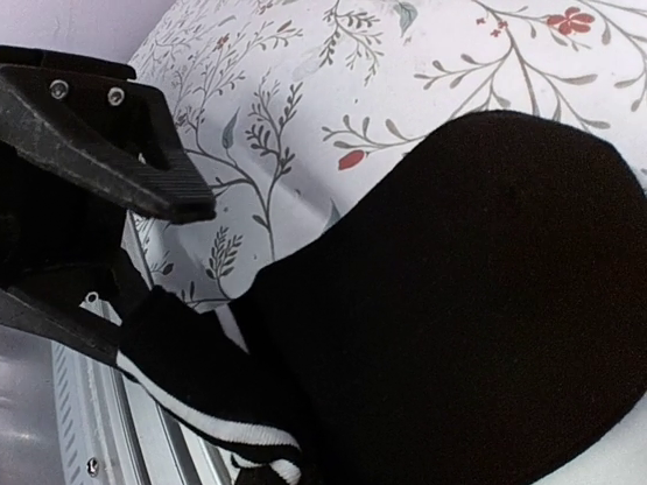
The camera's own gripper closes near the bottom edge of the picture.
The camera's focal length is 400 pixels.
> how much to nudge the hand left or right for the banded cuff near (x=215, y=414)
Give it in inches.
0.6 inches left
